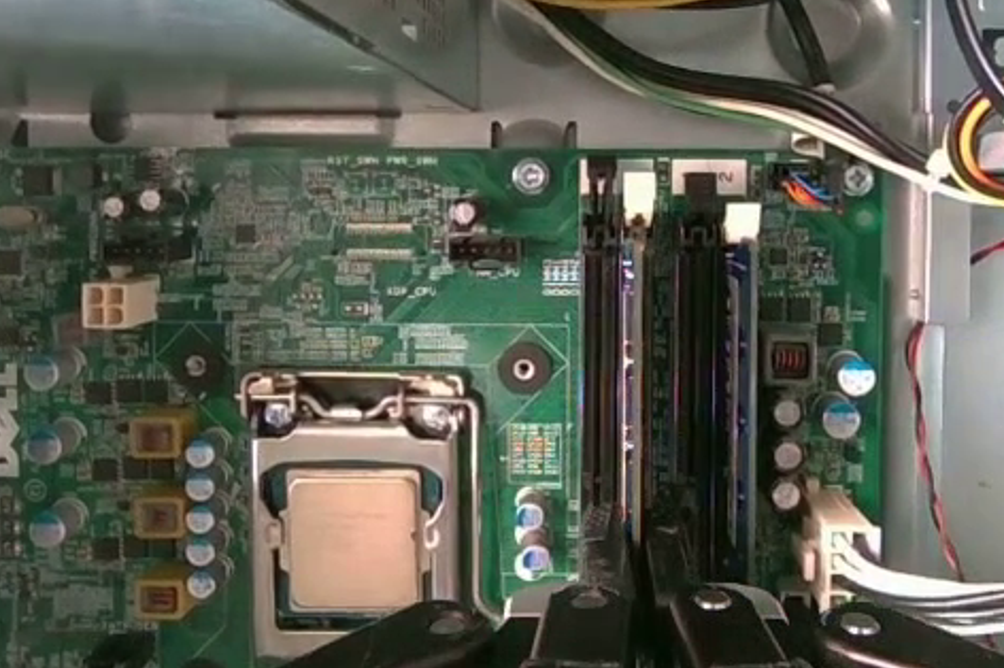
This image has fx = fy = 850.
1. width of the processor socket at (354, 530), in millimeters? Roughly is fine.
31 millimeters.
